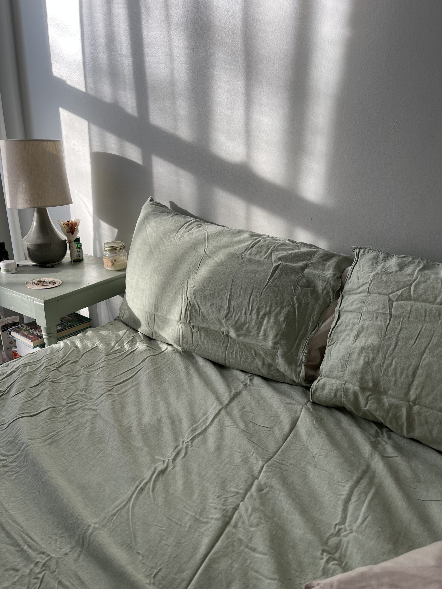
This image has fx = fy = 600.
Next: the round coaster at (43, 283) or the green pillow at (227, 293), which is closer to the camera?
The green pillow is in front.

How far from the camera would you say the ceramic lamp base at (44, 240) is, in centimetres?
202.4 centimetres from the camera.

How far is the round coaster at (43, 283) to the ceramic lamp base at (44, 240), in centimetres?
19.3 centimetres

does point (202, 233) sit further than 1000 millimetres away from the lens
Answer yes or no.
Yes

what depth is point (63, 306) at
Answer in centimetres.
Roughly 183.7 centimetres.

